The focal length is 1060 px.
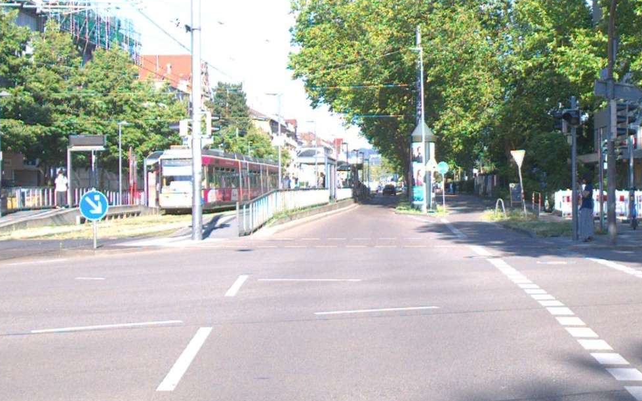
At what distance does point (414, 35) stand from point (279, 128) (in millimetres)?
33415

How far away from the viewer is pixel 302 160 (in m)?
63.5

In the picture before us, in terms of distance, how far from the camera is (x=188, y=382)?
7623mm

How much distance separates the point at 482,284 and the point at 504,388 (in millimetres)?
6705

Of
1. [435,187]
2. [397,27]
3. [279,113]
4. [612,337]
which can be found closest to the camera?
[612,337]

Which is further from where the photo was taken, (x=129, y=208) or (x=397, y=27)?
(x=397, y=27)

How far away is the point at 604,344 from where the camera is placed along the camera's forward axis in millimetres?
9434

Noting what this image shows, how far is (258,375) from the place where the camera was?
799 centimetres

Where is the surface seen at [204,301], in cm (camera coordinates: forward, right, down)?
(1272, -137, 113)

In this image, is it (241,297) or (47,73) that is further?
(47,73)

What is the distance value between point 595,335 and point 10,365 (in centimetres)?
515

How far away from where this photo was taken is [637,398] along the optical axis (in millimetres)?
7083

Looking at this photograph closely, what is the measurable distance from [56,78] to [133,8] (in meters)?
50.5

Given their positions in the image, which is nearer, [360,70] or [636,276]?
[636,276]

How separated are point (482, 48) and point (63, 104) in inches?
1284

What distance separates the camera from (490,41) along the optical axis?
64.9 meters

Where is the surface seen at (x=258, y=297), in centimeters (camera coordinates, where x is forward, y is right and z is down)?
(1300, -76, 112)

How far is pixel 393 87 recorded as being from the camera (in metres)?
77.1

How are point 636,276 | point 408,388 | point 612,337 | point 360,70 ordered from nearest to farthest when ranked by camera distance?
point 408,388
point 612,337
point 636,276
point 360,70

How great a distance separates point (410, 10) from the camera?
68.5m

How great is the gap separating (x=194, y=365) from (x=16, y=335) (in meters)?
2.51

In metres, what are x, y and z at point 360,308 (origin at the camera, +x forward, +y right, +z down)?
(11.74, 0.44, 1.14)

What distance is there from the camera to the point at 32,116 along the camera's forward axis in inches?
3037
